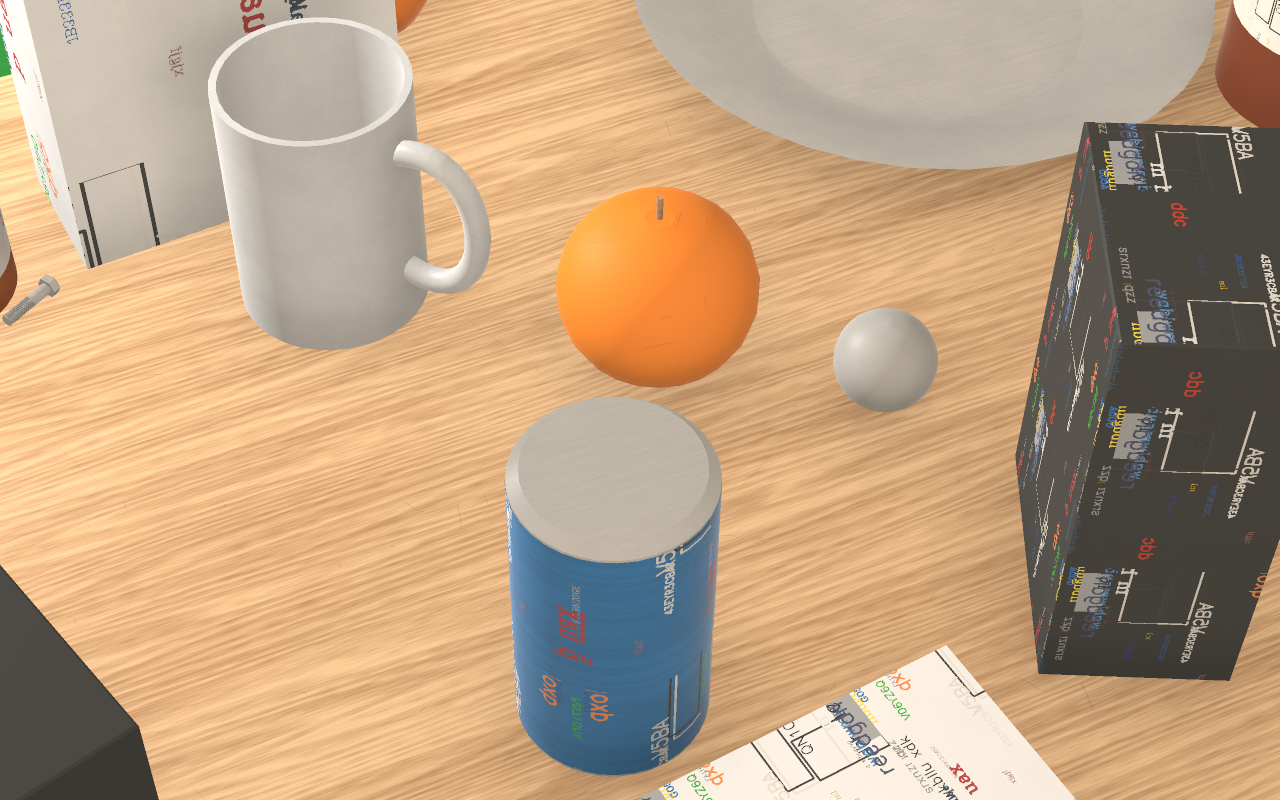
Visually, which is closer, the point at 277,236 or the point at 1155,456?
the point at 1155,456

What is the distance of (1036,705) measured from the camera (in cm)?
75.6

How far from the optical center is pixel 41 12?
0.804 m

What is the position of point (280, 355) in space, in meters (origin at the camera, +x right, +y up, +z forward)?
(-0.141, 0.017, 0.865)

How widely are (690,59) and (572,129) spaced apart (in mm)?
60

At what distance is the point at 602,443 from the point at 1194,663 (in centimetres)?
23.2

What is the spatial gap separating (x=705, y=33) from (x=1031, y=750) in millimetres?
402

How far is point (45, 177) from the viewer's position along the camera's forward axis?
910 mm

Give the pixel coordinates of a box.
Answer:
(1156,405)

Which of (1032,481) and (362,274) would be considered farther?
(362,274)

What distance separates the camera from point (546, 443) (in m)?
0.672

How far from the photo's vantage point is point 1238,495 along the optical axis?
2.268 ft

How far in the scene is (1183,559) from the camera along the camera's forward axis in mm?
715

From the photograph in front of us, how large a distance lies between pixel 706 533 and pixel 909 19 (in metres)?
0.422

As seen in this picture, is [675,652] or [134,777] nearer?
[134,777]

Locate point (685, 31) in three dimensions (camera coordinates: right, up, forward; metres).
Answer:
(0.020, 0.164, 0.982)

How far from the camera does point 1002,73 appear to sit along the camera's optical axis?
0.984 m

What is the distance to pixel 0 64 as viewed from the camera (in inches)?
49.73

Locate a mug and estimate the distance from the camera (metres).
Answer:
(337, 195), 0.810 metres
